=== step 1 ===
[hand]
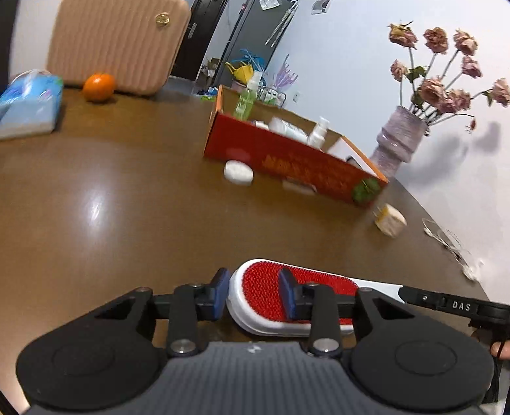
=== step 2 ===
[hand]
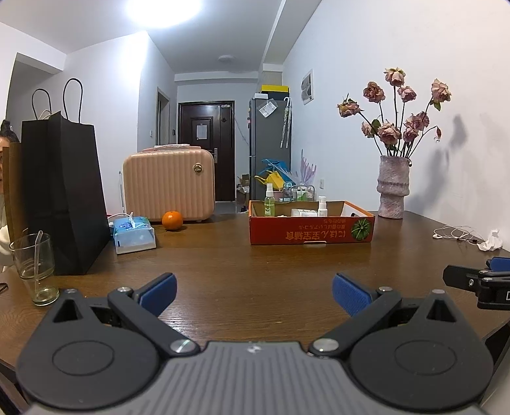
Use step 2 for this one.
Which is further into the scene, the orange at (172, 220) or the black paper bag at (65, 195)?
orange
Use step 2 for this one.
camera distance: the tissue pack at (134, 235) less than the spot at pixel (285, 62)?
yes
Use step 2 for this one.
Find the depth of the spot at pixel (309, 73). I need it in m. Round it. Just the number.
2.31
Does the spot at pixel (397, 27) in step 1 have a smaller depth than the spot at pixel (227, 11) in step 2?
yes
